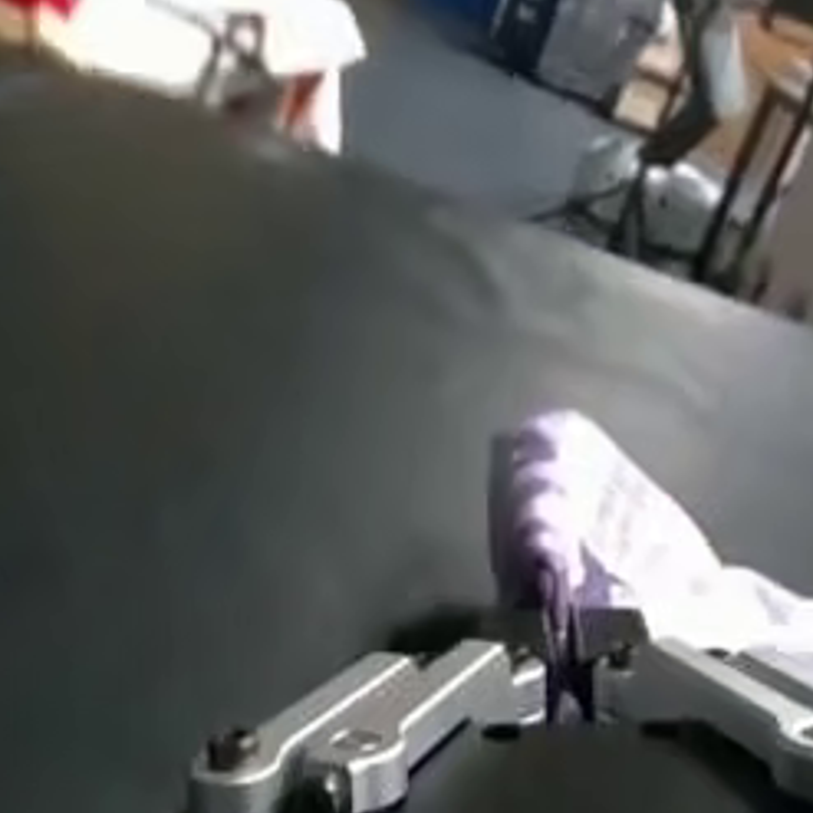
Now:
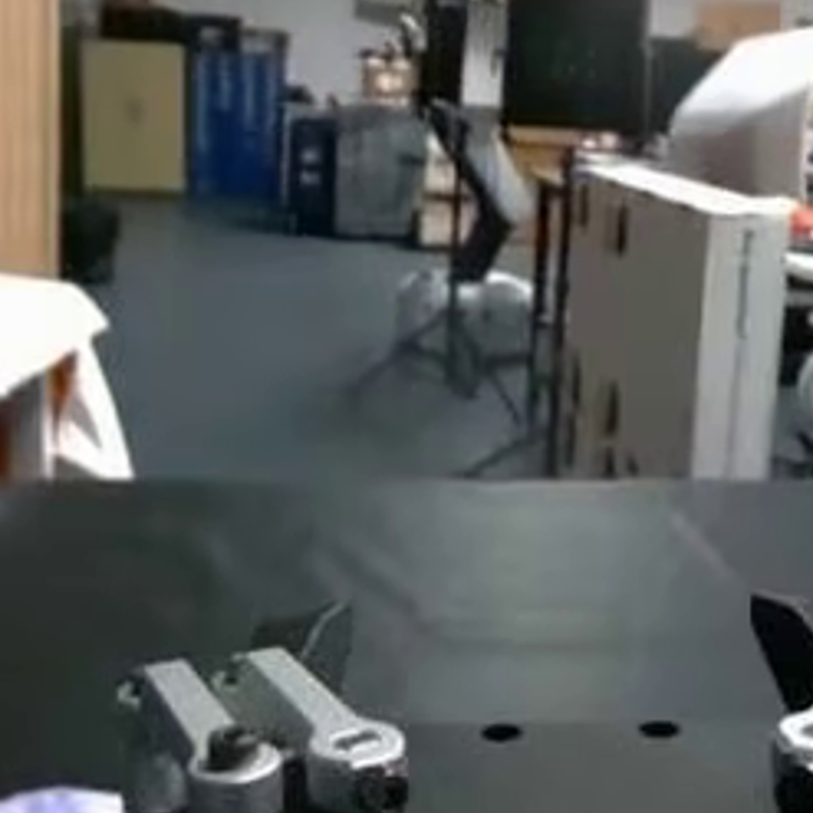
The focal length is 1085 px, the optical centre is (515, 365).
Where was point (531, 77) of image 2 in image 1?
out of view
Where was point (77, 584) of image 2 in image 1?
[368, 248]
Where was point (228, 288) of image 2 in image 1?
[420, 93]
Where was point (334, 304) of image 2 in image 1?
[515, 142]
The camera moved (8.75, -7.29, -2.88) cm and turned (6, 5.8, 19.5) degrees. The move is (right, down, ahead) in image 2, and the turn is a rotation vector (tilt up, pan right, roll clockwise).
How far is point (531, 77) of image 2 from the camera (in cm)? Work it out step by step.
In image 1: out of view, so can't triangulate
Depth: about 226.8 cm
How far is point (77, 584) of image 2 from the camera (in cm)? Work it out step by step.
In image 1: (368, 248)
Lens distortion: small
Corrected for the turn = (368, 248) rotated by (-6, -5.8, -19.5) degrees = (245, 434)
Parallax in x = 245 - 77 = 168 px
Pixels from centre = 245 - 515 = -270 px
Depth = (focal length * move right - pixels from centre * move ahead) / parallax = (1085 * 8.75 - (-270) * (-2.88)) / 168 = (9493.75 - 777.6) / 168 = 8716.15 / 168 = 51.9 cm
